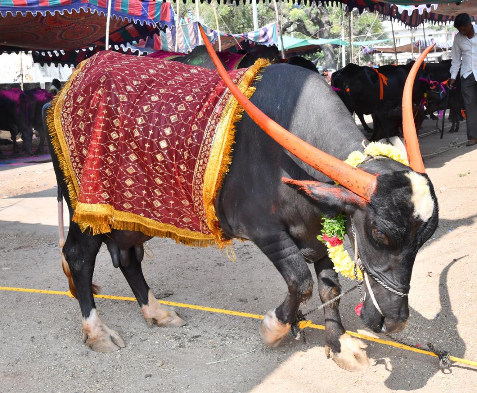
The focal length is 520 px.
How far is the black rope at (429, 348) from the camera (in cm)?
253.9
